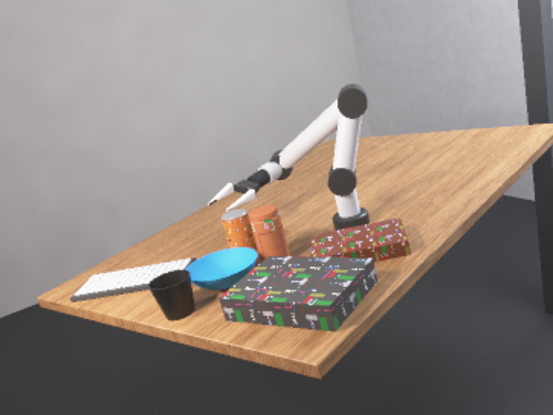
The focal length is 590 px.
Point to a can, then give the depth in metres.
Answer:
(239, 229), 1.399 metres

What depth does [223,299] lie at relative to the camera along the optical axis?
3.742 feet

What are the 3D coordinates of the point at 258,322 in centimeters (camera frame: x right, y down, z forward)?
(-3.4, 22.2, 111.3)

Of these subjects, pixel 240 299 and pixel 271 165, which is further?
pixel 271 165

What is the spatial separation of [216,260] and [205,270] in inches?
1.55

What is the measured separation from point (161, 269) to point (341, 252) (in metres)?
0.490

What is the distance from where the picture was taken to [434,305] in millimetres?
2834

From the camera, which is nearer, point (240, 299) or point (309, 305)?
point (309, 305)

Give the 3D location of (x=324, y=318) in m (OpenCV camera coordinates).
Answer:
(0.085, 0.195, 1.020)

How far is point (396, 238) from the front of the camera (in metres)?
1.258

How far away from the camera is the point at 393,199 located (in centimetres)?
160.8

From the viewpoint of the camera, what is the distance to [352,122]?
1.381 meters

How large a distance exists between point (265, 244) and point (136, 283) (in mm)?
348

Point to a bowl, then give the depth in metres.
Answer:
(222, 267), 1.401 metres

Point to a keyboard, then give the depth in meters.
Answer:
[126,279], 1.472 meters

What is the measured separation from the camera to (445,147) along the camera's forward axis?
1971mm

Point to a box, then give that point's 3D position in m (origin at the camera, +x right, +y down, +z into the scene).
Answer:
(300, 292), at (0.044, 0.158, 1.081)

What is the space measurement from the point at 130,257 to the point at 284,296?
75.1 centimetres

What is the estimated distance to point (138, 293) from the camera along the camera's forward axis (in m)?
1.412

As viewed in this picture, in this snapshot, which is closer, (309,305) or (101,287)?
(309,305)

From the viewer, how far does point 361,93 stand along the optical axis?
134.6 cm
